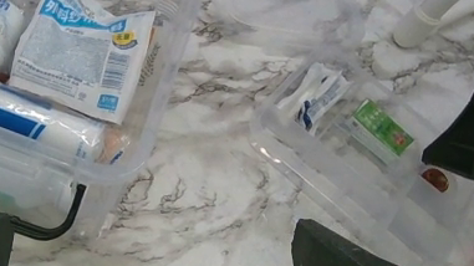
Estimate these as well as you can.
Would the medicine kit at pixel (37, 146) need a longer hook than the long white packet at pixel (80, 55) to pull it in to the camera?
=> No.
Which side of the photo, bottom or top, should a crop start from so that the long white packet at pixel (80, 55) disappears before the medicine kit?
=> Top.
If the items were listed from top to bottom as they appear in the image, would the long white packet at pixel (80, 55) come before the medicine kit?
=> Yes.
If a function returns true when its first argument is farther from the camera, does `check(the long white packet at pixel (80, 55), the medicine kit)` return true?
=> Yes.
